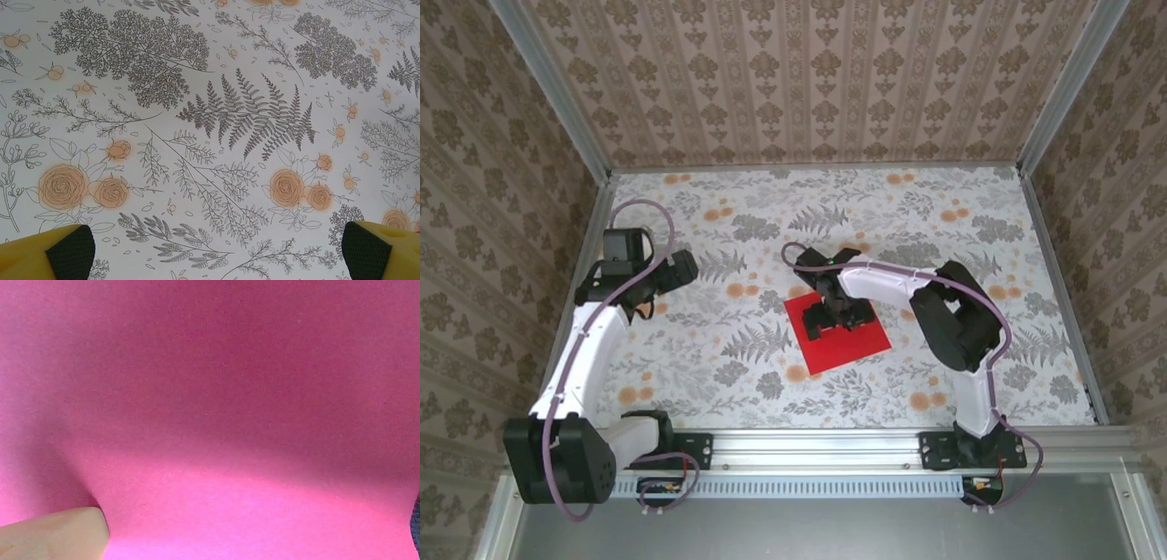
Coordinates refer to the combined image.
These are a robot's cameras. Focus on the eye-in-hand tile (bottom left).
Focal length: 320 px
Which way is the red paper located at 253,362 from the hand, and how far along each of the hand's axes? 0.2 centimetres left, 4.8 centimetres up, 0.2 centimetres back
